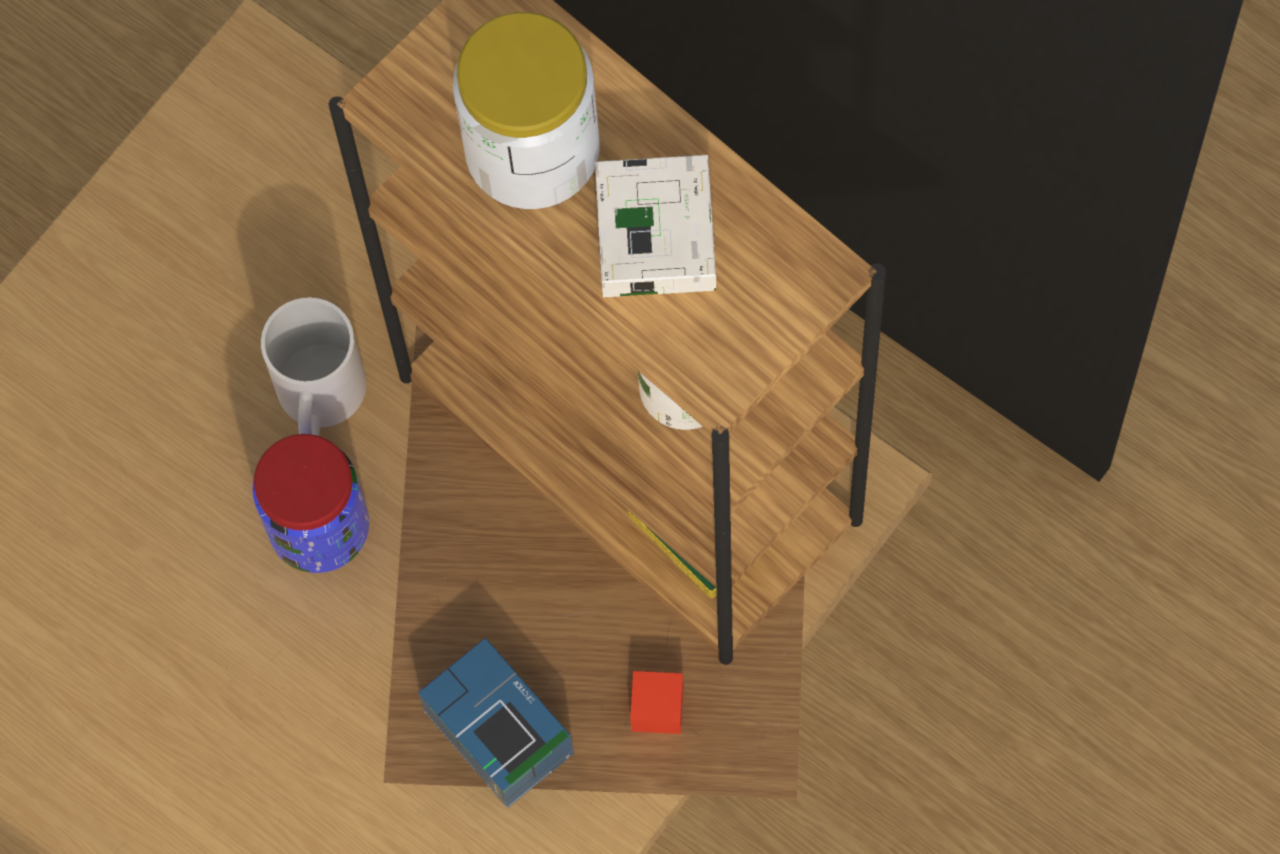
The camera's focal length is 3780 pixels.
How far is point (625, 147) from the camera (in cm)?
250.2
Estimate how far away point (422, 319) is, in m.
2.84
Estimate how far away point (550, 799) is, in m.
2.91
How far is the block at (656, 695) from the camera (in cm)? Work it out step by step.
Physical span: about 4.6 cm
Endpoints: (655, 732), (658, 672)
Span in pixels = sqrt((658 - 655)^2 + (732 - 672)^2) = 60 px
Distance from the camera = focal length * physical span / span in pixels = 3780 * 4.6 / 60 = 289.8 cm
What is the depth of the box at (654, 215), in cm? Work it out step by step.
Physical span: about 9.0 cm
Endpoints: (651, 158), (659, 293)
Span in pixels = sqrt((659 - 651)^2 + (293 - 158)^2) = 135 px
Distance from the camera = focal length * physical span / span in pixels = 3780 * 9.0 / 135 = 252.0 cm
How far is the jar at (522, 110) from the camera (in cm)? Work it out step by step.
Physical span: about 8.7 cm
Endpoints: (459, 121), (594, 99)
Span in pixels = sqrt((594 - 459)^2 + (121 - 99)^2) = 137 px
Distance from the camera = focal length * physical span / span in pixels = 3780 * 8.7 / 137 = 240.0 cm
